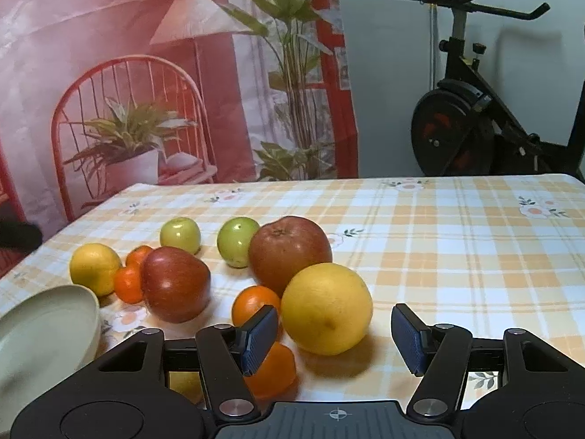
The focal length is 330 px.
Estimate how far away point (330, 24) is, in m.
0.892
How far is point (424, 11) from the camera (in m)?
1.341
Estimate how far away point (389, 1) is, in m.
1.263
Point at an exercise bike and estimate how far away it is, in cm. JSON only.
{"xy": [465, 131], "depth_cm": 116.1}
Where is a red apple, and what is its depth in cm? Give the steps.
Pixel: (288, 244)
Edge pixels: (253, 273), (320, 228)
Apparent size = √((320 − 253)² + (273 − 228)²) = 81 px
True size ≈ 6.1 cm
Depth = focal length × true size / apparent size = 330 × 6.1 / 81 = 24.9 cm
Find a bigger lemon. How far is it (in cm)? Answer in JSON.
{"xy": [326, 302], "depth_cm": 17.6}
